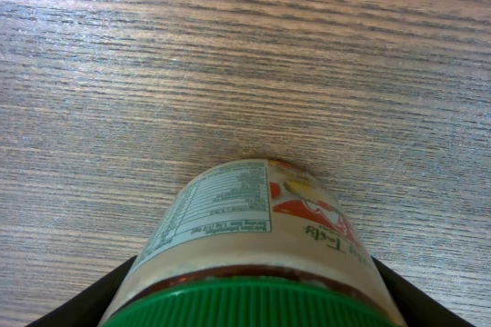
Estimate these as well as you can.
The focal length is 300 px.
How far are the pincers' tips from the green lid at pixel (239, 301)? Answer in cm. -> approx. 5.0cm
